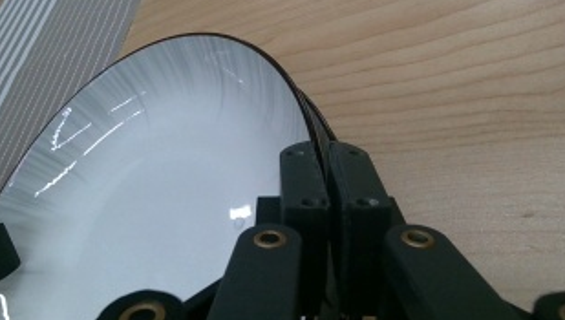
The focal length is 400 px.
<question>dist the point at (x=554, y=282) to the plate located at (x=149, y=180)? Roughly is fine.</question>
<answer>17 cm</answer>
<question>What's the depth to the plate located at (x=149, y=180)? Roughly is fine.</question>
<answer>19 cm</answer>
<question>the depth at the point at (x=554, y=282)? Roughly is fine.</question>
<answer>11 cm</answer>
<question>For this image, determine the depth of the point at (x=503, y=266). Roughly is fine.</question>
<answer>12 cm</answer>
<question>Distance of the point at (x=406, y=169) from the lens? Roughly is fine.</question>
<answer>15 cm</answer>
